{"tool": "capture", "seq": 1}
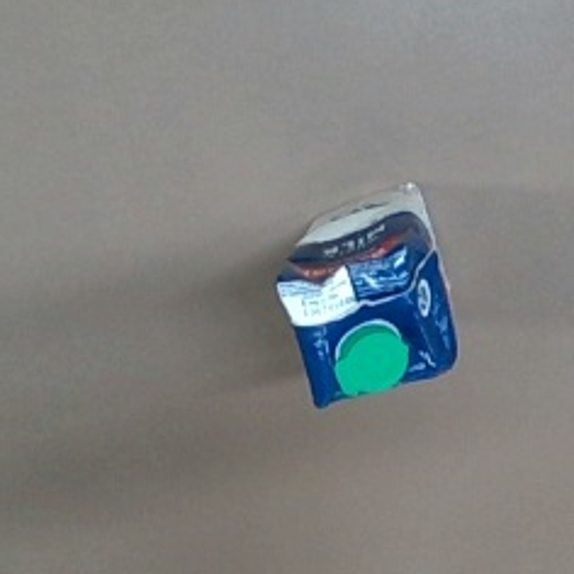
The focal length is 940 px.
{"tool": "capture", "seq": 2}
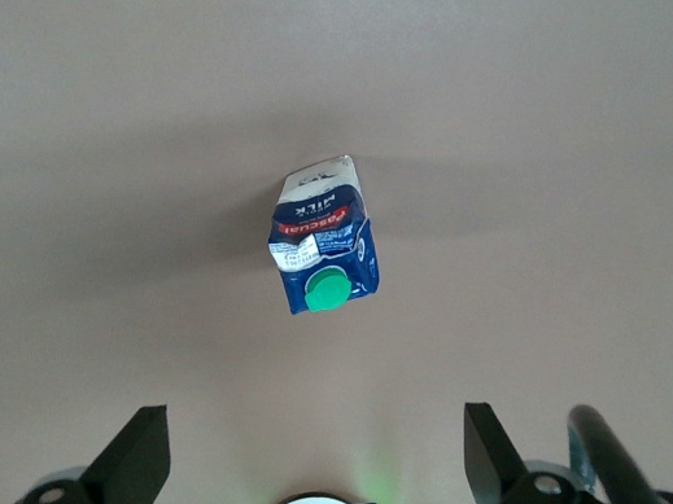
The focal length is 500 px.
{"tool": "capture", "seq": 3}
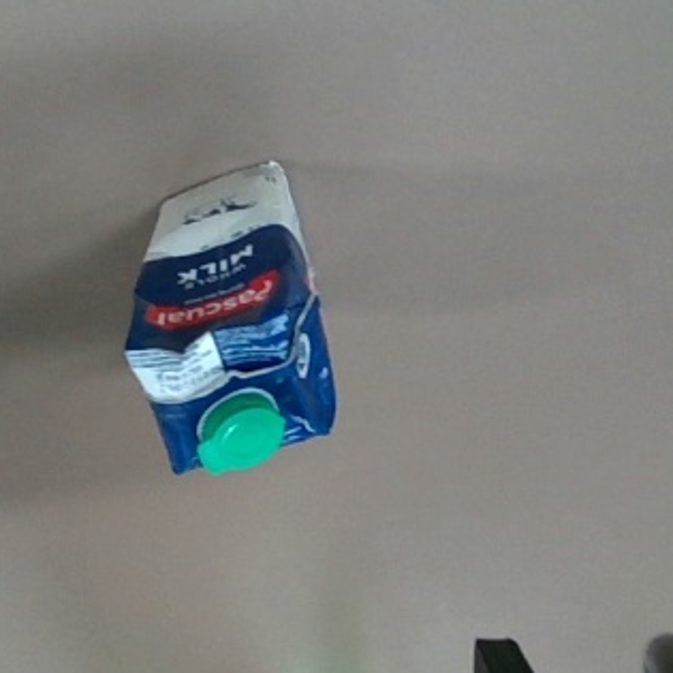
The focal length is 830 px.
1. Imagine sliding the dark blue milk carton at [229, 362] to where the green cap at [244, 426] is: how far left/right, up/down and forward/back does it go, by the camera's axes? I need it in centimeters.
0.5 cm to the right; 2.4 cm down; 0.8 cm forward.
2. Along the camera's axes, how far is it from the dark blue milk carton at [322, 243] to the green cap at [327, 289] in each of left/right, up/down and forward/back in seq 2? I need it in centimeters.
0.3 cm to the right; 3.3 cm down; 0.7 cm forward.
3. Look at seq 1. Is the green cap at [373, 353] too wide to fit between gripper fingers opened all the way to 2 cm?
Yes.
